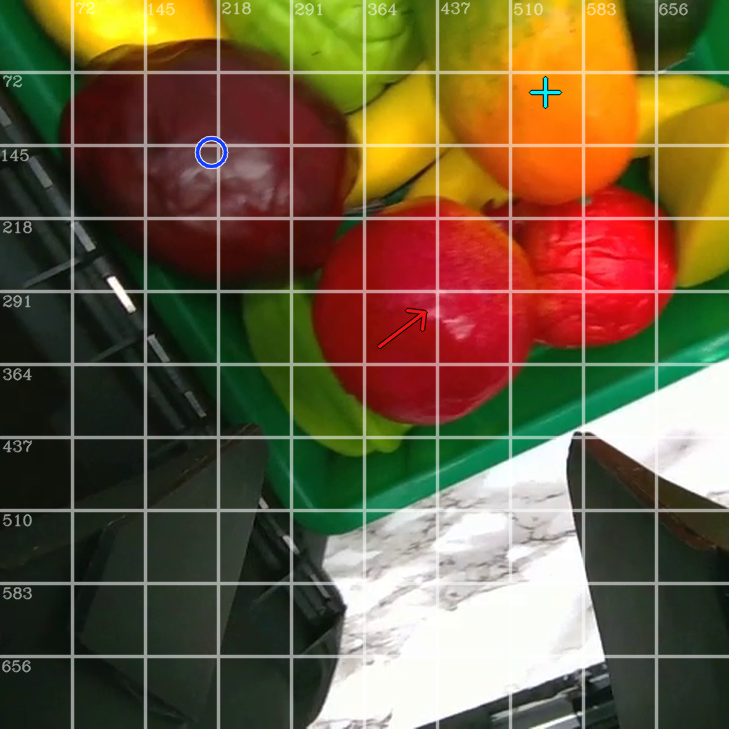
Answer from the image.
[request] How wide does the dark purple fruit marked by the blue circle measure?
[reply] 7.9 centimeters
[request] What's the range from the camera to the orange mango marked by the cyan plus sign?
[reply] 16.6 centimeters
